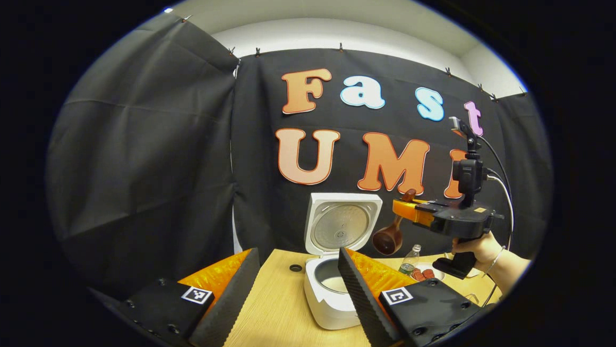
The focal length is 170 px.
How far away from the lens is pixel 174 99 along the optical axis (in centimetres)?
49.7

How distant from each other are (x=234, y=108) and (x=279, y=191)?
643mm

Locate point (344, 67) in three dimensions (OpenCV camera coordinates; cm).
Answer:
(22.3, -70.0, 78.8)

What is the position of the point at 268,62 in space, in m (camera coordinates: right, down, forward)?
(-0.242, -0.828, 0.871)

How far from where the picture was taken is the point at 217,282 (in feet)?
0.246

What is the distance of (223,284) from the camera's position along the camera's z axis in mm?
74

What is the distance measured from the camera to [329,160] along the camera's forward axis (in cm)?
82.9

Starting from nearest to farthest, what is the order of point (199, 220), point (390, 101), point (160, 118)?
point (160, 118)
point (199, 220)
point (390, 101)

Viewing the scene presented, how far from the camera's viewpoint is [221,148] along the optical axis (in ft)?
2.808

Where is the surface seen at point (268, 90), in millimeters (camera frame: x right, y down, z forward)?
(-227, -570, 886)

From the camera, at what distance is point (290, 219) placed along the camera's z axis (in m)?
0.914

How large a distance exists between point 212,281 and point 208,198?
81.7 cm

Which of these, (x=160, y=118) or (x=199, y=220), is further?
(x=199, y=220)

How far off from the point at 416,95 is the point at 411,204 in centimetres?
84.4

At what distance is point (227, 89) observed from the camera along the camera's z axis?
2.816 feet

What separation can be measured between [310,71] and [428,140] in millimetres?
785

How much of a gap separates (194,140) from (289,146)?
48.6 centimetres

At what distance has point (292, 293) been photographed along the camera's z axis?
469 millimetres

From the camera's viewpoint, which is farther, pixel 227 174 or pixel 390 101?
pixel 227 174

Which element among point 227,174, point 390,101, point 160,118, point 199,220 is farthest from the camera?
point 227,174

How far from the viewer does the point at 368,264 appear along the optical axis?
0.104 m

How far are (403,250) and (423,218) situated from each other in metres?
0.786

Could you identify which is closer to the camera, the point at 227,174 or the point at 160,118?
the point at 160,118
